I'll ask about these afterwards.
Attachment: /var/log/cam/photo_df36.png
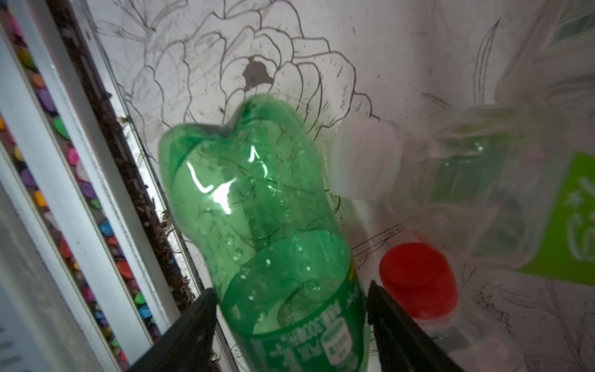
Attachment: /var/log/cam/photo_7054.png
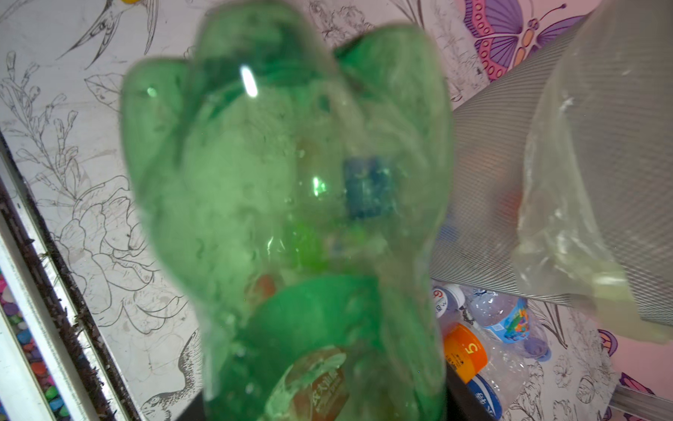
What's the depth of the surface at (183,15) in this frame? 29.5 centimeters
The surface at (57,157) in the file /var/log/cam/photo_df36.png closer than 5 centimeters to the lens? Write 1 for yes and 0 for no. 0
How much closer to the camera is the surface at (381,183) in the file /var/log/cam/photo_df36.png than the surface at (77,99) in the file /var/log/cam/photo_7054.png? 11.9 centimeters
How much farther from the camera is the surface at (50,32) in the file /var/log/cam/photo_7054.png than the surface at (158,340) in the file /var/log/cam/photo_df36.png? 17.3 centimeters
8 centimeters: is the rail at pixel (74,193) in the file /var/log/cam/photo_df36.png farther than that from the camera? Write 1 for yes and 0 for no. 1
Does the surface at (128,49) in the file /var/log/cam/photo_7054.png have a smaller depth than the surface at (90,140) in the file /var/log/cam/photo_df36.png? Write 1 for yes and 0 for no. 0
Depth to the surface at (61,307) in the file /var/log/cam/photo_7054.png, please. 23.0 centimeters
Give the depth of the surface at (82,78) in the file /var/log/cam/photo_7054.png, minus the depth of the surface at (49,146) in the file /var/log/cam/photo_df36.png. 12.9 centimeters
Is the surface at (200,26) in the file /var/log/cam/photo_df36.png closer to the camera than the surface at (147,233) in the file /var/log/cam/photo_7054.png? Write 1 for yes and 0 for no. 1
